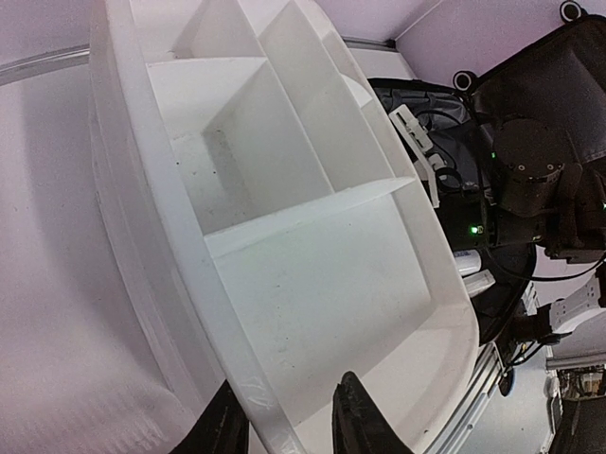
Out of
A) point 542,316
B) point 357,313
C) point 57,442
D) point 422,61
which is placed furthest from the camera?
point 422,61

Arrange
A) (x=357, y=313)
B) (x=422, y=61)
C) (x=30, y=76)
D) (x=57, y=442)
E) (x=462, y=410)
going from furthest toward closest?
(x=422, y=61) → (x=462, y=410) → (x=30, y=76) → (x=57, y=442) → (x=357, y=313)

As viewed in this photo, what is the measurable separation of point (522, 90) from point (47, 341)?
867mm

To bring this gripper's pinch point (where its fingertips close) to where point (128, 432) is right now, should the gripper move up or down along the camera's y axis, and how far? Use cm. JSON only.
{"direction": "down", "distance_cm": 15.2}

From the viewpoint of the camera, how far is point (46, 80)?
0.294 meters

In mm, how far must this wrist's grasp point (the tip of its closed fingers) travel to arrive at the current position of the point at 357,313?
87

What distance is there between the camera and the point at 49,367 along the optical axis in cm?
22.3

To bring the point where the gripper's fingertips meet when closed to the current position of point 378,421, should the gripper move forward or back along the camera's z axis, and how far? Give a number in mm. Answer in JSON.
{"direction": "back", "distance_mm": 28}

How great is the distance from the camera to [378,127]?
0.204 meters

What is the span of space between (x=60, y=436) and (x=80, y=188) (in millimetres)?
255

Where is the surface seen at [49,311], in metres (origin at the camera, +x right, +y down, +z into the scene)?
(-0.235, 0.086, 0.241)

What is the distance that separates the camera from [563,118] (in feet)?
1.547

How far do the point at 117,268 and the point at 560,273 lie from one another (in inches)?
37.14

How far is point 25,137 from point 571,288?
3.666 ft

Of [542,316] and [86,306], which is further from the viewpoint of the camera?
[542,316]

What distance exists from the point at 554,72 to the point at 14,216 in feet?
2.925

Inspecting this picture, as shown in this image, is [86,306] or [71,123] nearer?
[86,306]

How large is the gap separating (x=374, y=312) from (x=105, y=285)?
0.829 feet

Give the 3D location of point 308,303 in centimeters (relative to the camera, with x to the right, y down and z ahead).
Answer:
(0.7, 4.1, 16.1)

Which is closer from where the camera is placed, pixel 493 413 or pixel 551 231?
pixel 551 231

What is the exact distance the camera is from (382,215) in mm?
202

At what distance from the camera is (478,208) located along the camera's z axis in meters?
0.244

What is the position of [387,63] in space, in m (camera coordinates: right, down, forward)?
(0.226, -0.387, 0.705)

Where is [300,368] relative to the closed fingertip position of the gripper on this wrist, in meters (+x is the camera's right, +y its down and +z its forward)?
(0.004, 0.018, 0.053)

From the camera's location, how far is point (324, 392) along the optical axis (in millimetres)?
143

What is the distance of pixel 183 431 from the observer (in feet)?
0.873

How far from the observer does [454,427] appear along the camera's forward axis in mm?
435
